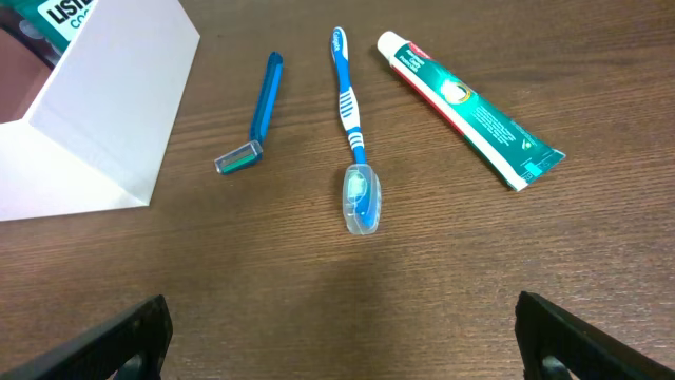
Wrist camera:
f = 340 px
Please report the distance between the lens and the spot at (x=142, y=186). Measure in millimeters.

241 mm

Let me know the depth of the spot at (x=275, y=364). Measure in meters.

0.173 m

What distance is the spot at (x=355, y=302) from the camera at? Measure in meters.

0.180 m

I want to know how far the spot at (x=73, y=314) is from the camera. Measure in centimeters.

21.2 cm

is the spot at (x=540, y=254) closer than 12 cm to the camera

nope

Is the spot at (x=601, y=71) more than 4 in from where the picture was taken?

yep

